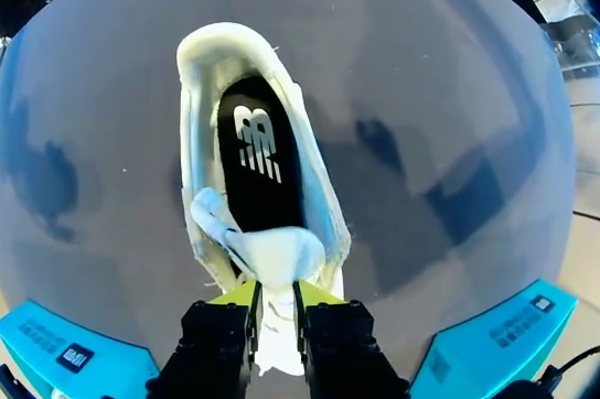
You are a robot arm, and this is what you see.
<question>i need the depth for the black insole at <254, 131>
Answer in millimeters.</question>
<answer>164 mm</answer>
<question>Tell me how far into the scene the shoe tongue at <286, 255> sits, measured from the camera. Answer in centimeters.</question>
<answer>10.8 cm</answer>
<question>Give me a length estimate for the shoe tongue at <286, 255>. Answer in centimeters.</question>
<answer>4.2 cm</answer>
